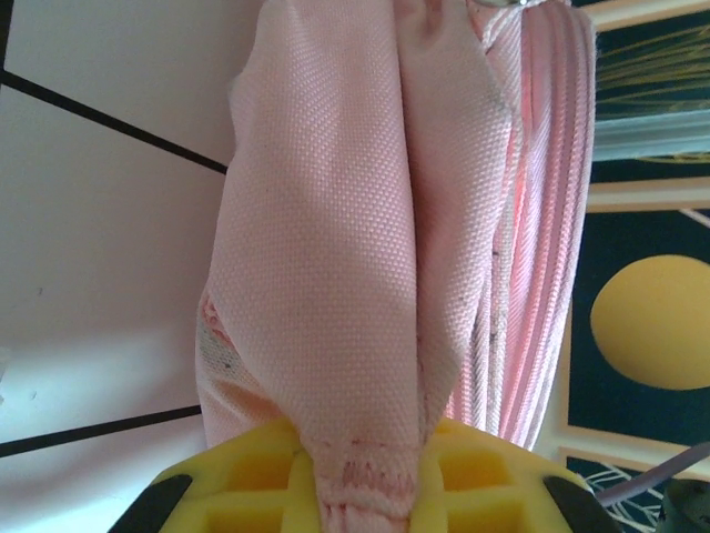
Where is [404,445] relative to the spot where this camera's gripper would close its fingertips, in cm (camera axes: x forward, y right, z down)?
(-2.9, 0.6, -0.8)

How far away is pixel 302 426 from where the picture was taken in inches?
2.72

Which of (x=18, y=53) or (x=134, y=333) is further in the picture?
(x=134, y=333)

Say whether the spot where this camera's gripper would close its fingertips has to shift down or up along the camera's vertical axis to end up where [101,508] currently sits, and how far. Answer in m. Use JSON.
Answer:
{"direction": "down", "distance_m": 0.045}

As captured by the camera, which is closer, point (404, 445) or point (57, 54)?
point (404, 445)

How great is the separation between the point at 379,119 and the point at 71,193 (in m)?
0.10

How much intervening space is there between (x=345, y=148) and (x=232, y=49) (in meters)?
0.14

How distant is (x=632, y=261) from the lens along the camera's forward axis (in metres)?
0.61

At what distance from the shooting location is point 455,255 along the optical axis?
8.2 centimetres

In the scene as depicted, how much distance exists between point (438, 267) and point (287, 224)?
0.095 ft

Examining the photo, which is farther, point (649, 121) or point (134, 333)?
point (649, 121)

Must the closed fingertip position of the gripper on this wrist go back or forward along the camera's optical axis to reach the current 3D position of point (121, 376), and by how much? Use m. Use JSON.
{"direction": "forward", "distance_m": 0.055}

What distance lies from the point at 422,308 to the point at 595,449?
2.157 ft

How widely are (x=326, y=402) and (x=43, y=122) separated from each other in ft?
0.40

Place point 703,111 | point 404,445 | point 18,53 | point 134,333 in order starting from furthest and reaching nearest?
point 703,111 > point 134,333 > point 18,53 > point 404,445

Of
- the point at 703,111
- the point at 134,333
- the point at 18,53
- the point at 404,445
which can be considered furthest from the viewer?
the point at 703,111

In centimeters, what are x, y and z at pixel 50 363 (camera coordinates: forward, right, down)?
(12.9, -9.0, 2.8)

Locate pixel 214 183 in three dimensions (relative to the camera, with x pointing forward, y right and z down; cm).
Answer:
(18.3, -5.8, -3.6)

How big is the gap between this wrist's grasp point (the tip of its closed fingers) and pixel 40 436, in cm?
10.0

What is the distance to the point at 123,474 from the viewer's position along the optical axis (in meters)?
0.15

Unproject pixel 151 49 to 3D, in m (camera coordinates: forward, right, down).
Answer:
(0.154, -0.072, -0.078)

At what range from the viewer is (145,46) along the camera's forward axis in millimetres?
153

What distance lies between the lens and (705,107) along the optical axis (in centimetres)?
55.0

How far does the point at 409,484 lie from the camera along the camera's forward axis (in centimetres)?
6.2

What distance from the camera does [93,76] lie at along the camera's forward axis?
0.14m

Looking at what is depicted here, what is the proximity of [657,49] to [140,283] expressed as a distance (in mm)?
541

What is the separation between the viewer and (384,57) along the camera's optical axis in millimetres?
95
